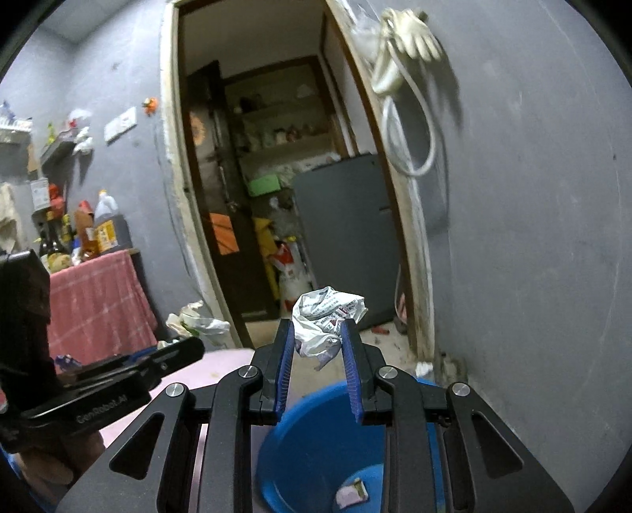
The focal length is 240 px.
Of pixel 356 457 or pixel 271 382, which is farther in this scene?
pixel 356 457

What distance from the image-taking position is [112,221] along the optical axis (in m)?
0.62

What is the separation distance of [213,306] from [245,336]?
0.21 m

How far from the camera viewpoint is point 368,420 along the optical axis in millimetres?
64

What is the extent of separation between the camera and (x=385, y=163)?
0.77 meters

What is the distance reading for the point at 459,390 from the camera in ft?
0.20

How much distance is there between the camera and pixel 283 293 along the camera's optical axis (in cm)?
172.9

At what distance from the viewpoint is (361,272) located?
45.48 inches

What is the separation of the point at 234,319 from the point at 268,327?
2.505 feet

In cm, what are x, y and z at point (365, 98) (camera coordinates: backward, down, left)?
(-72.4, -59.9, -19.0)

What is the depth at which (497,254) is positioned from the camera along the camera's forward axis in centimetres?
49.8

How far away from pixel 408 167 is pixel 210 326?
0.74 metres

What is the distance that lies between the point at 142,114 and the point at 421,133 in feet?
3.27

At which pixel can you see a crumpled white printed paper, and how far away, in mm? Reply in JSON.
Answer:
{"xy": [326, 316], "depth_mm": 130}

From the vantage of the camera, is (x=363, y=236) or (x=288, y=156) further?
(x=288, y=156)

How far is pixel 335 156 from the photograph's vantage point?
6.094ft

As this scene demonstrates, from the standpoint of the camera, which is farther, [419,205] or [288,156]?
[288,156]

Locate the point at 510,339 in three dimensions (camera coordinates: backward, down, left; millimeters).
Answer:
(-467, 207, -529)
